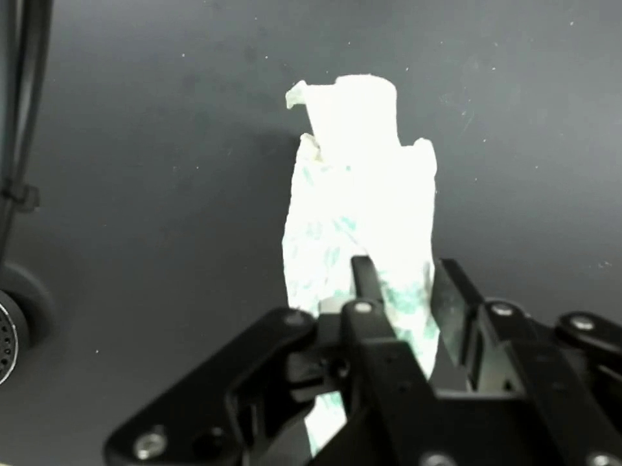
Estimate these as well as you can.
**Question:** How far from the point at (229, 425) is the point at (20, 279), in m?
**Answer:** 0.392 m

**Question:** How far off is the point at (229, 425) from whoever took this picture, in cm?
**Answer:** 8.6 cm

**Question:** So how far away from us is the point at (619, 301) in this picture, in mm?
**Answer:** 411 mm

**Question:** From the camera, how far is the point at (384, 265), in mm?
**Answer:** 166 mm

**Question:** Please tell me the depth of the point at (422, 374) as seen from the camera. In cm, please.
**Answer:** 9.3 cm

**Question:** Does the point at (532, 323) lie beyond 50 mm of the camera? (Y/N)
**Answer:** Y

